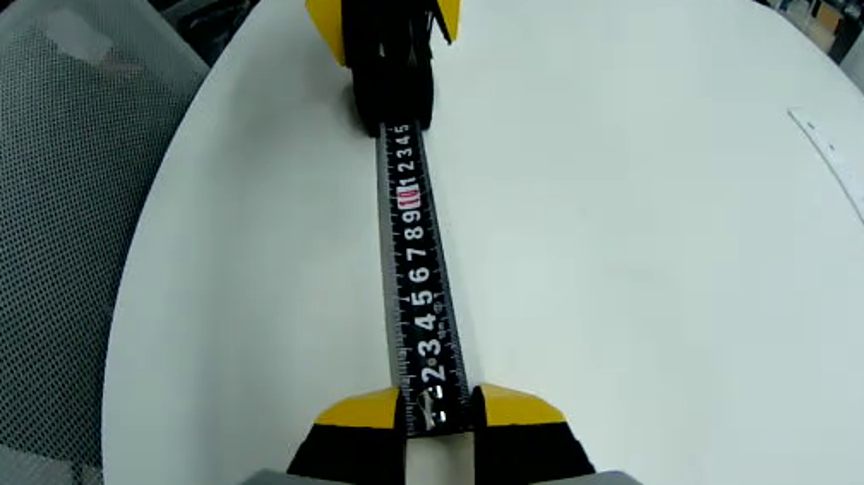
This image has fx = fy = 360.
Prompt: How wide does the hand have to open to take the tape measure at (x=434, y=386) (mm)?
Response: The physical width of the tape measure at (x=434, y=386) comes out to 25mm.

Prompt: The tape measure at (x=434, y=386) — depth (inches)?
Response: Seen from the camera, the tape measure at (x=434, y=386) lies at a depth of 4.6in.

